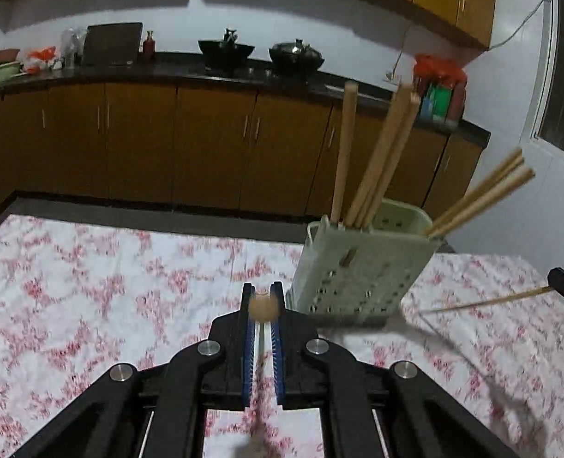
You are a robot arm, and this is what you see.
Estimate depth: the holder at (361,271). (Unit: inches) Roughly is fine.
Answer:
approx. 11 in
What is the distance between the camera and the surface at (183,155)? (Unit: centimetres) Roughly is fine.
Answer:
approx. 135 cm
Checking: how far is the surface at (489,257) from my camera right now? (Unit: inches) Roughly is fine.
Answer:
approx. 22 in
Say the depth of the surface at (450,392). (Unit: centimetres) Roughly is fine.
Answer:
approx. 26 cm
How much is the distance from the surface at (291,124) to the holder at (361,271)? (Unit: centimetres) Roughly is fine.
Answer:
approx. 121 cm
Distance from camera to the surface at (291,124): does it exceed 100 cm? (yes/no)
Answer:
yes
